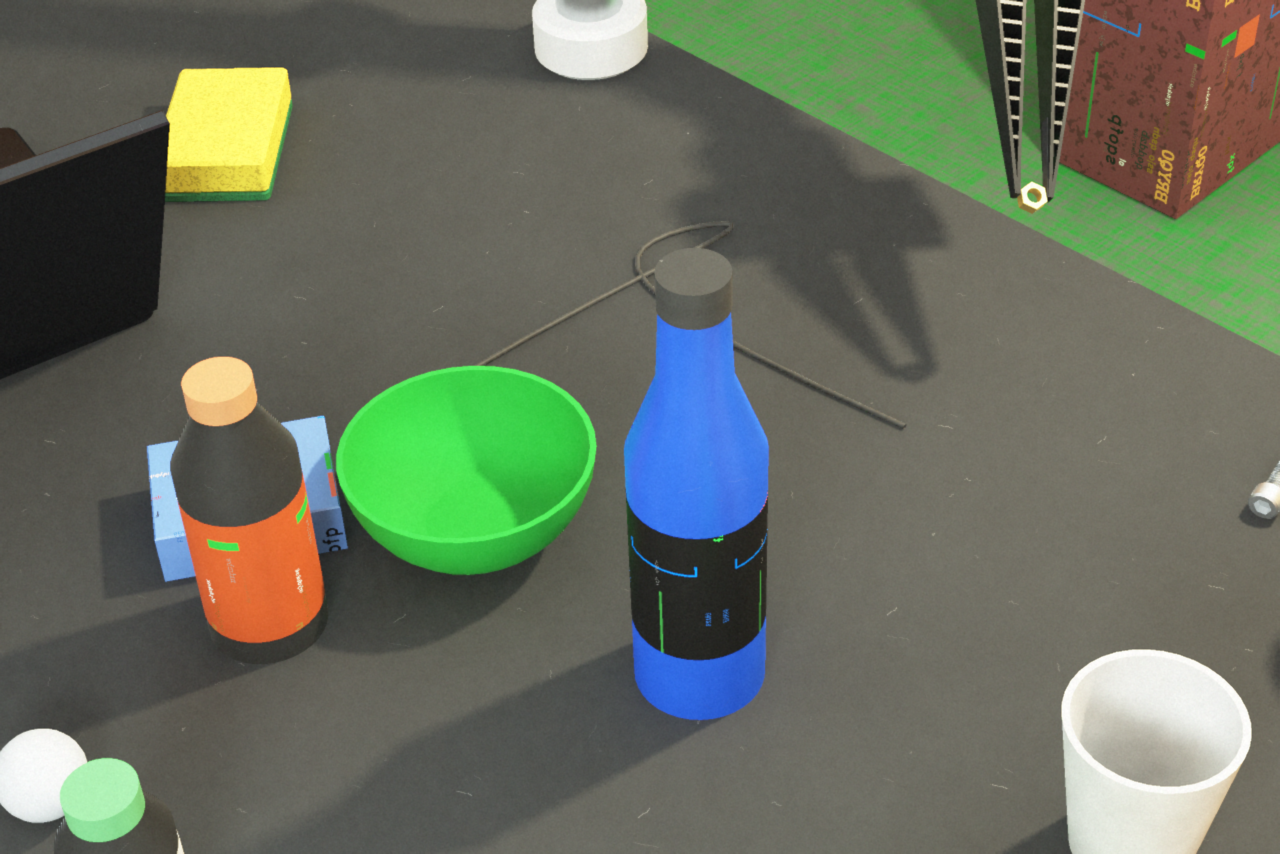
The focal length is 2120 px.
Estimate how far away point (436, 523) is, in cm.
104.1
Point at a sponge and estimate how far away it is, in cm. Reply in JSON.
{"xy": [226, 134], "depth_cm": 125.5}
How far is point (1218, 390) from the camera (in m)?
1.103
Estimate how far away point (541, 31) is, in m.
1.329
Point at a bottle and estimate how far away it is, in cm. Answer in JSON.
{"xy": [697, 505], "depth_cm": 85.9}
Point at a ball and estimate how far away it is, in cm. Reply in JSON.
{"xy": [37, 773], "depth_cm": 89.2}
